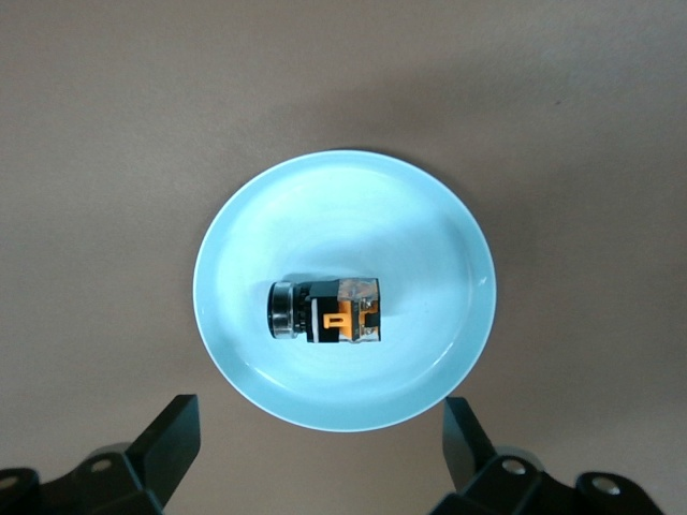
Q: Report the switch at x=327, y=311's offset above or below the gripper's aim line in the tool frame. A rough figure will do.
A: Up by 1 inch.
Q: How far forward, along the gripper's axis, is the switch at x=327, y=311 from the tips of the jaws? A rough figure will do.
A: 3 inches.
